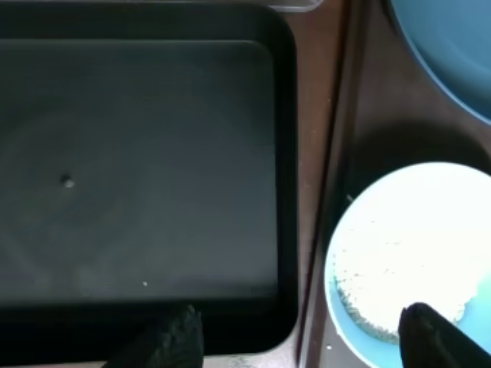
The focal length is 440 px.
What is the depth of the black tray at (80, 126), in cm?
23.9
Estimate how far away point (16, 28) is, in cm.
24.7
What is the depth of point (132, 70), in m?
0.261
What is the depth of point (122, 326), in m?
0.265
